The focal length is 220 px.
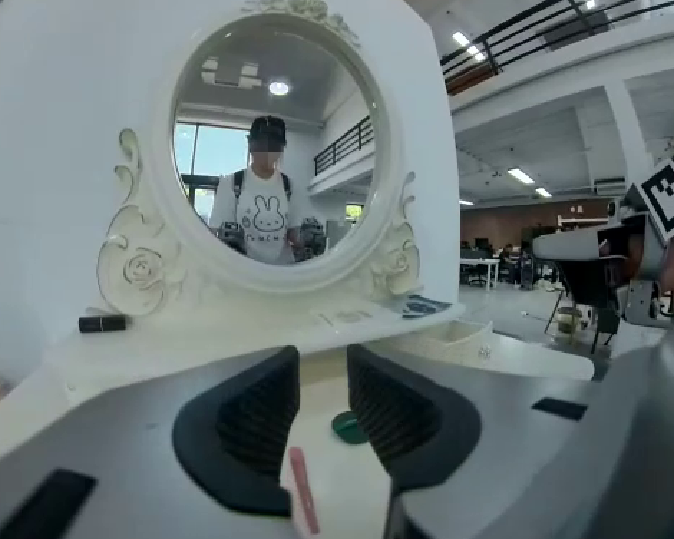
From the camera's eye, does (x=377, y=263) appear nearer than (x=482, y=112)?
Yes

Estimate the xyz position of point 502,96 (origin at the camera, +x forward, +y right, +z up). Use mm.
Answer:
(1611, 1891, 1801)

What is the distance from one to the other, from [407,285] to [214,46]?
2.262ft

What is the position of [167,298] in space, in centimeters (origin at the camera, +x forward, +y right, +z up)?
(29.1, -26.8, -5.6)

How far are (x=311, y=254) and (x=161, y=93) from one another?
1.329ft

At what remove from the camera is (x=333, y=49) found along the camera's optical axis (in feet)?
1.21

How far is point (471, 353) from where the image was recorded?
13.59 inches

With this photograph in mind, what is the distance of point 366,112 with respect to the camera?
44.7 cm

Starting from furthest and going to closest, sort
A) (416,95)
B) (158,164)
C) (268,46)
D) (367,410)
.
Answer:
(416,95), (268,46), (158,164), (367,410)

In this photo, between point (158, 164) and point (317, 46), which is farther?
point (317, 46)

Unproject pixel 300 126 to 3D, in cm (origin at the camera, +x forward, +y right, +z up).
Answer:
(39.7, -7.6, 30.5)

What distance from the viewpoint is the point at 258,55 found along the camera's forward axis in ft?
1.04

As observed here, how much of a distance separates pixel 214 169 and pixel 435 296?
0.70 meters

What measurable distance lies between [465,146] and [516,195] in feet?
8.89

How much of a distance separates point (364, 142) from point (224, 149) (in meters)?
0.32

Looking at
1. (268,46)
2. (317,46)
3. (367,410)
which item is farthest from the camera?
(317,46)

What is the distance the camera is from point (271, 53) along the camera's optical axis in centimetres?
32.8

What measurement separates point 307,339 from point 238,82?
50.7cm

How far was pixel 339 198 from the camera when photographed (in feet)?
1.50

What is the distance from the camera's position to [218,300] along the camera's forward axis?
1.096 ft

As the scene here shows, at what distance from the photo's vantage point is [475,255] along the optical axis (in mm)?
5095

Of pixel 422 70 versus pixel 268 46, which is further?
pixel 422 70

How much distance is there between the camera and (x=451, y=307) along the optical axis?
17.98 inches
